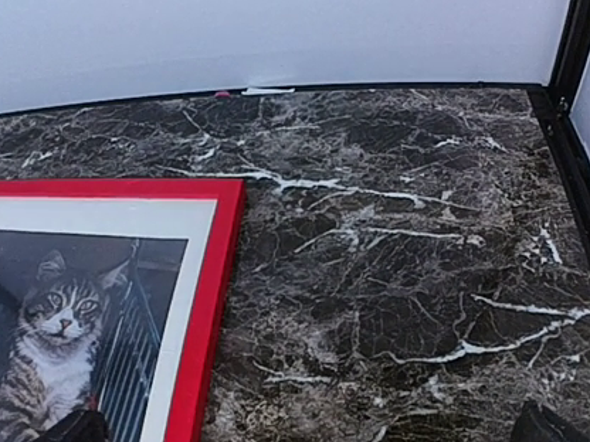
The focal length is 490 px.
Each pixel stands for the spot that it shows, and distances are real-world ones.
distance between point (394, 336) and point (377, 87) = 12 in
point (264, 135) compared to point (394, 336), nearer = Point (394, 336)
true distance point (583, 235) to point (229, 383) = 14 in
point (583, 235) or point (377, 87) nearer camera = Point (583, 235)
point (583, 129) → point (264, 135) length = 15 in
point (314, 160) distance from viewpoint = 19 in
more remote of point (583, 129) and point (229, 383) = Point (583, 129)
